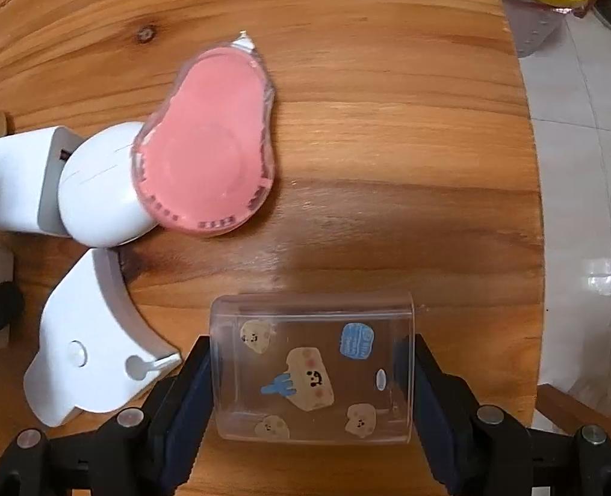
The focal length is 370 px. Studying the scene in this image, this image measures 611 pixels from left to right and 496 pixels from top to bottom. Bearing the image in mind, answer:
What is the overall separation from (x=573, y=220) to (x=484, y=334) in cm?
82.1

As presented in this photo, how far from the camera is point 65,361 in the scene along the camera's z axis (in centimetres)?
11.8

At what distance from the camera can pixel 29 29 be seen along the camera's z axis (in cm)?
16.2

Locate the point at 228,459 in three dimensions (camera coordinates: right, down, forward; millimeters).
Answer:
(-31, 83, 127)

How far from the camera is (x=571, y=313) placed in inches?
27.31

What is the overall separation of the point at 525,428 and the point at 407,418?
3.8 centimetres

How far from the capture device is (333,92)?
0.440 ft

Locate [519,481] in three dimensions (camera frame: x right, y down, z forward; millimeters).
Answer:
(38, 42, 48)

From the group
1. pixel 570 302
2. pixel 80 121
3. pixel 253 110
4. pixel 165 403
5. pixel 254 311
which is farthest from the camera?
pixel 570 302

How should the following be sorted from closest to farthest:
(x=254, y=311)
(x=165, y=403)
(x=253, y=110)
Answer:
(x=165, y=403), (x=254, y=311), (x=253, y=110)

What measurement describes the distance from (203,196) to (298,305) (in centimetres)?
4.5

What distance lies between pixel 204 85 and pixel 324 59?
0.052 meters

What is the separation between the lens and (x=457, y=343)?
0.399 ft

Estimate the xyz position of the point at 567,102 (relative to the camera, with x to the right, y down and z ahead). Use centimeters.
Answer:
(67.2, -37.6, 72.7)

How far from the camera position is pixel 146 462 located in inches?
2.42

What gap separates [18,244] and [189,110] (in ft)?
0.393

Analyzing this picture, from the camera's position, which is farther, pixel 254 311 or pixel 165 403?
pixel 254 311

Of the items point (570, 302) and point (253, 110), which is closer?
point (253, 110)

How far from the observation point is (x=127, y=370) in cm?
11.5

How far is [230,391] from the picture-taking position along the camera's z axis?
9.8 cm

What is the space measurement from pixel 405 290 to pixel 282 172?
61 millimetres

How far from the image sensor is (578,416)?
1.697ft

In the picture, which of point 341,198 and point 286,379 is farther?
point 341,198
